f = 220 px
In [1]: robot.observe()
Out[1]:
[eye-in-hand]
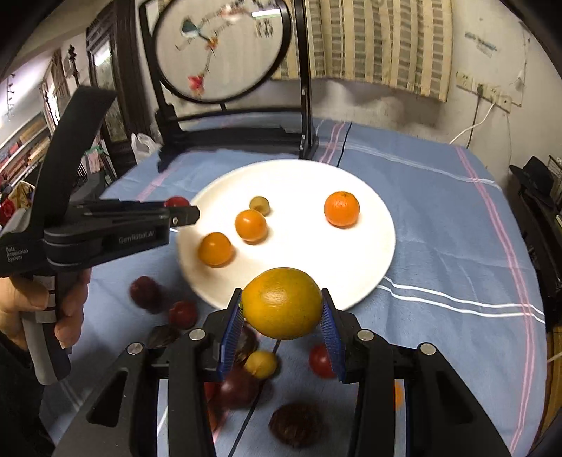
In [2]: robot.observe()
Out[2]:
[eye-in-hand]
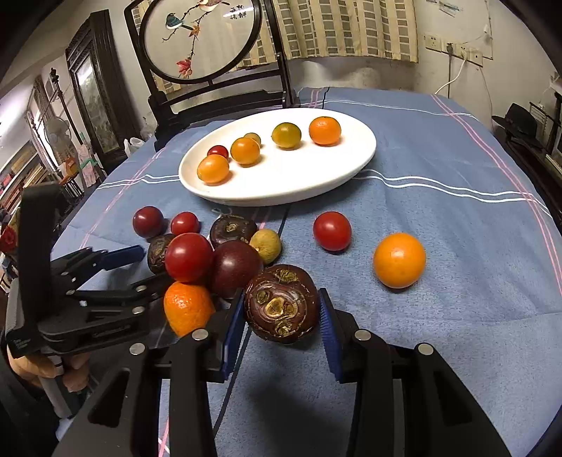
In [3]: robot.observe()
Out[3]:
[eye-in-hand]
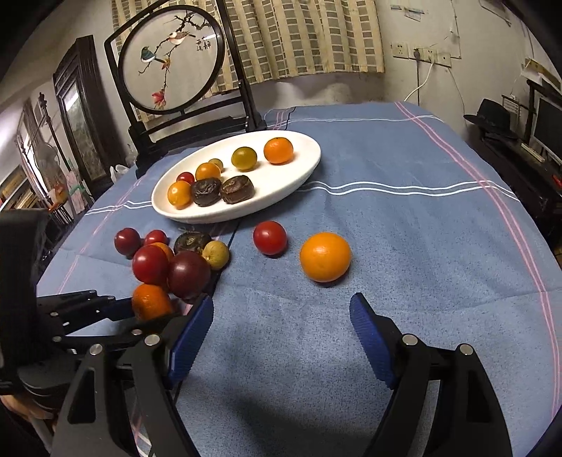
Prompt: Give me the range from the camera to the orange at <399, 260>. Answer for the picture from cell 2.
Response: 12.1 cm

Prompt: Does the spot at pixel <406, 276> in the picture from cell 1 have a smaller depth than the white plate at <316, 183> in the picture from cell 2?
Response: no

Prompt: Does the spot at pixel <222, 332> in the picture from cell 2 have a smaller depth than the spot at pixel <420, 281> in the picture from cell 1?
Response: yes

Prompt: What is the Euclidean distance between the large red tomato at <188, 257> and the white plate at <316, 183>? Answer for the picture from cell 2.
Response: 11.5 cm

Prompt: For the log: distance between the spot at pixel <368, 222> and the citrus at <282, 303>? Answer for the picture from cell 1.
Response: 20.4 cm

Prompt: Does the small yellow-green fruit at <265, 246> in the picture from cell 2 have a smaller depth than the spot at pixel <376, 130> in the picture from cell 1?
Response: yes

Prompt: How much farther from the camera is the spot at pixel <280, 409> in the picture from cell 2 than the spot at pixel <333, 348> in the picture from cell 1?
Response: 2.1 cm

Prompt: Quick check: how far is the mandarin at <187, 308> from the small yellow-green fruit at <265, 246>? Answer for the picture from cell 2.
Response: 7.3 cm

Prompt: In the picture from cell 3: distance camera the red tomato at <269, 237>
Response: 18.7 cm

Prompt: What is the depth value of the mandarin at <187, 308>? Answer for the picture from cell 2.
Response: 11.8 cm

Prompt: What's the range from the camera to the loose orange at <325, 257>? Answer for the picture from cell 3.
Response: 14.8 cm

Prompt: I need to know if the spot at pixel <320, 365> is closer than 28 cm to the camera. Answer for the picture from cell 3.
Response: yes

